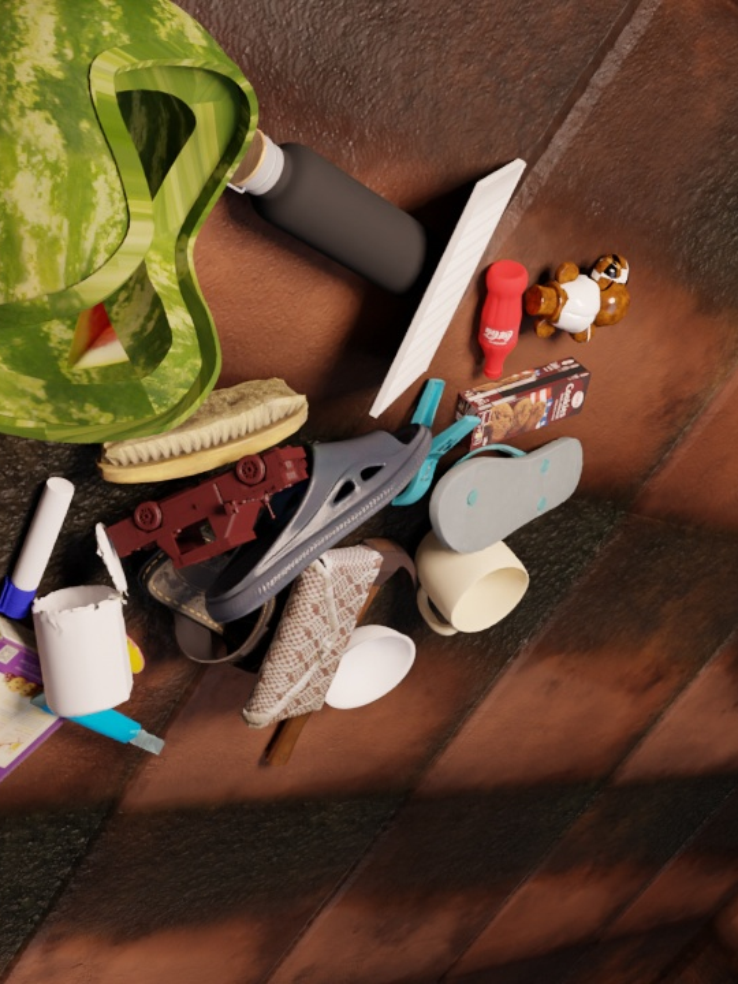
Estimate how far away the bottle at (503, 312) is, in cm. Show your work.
Opposite edges: (510, 260), (491, 380)
Physical size parallel to the image plane ≈ 11.2 cm
Apparent size = √((510 − 491)² + (380 − 260)²) = 121 px
Focal length ≈ 1250 px
Distance from the camera = focal length × physical size / apparent size = 1250 × 11.2 / 121 = 115.7 cm
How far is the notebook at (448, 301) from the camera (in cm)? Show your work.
Opposite edges: (505, 164), (391, 405)
Physical size parallel to the image plane ≈ 22.3 cm
Apparent size = √((505 − 391)² + (405 − 164)²) = 267 px
Distance from the camera = focal length × physical size / apparent size = 1250 × 22.3 / 267 = 104.4 cm
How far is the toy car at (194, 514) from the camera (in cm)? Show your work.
Opposite edges: (118, 556), (308, 470)
Physical size parallel to the image plane ≈ 17.3 cm
Apparent size = √((308 − 118)² + (556 − 470)²) = 209 px
Distance from the camera = focal length × physical size / apparent size = 1250 × 17.3 / 209 = 103.5 cm
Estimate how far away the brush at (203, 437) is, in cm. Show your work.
Opposite edges: (102, 475), (304, 396)
Physical size parallel to the image plane ≈ 17.8 cm
Apparent size = √((304 − 102)² + (475 − 396)²) = 217 px
Distance from the camera = focal length × physical size / apparent size = 1250 × 17.8 / 217 = 102.5 cm
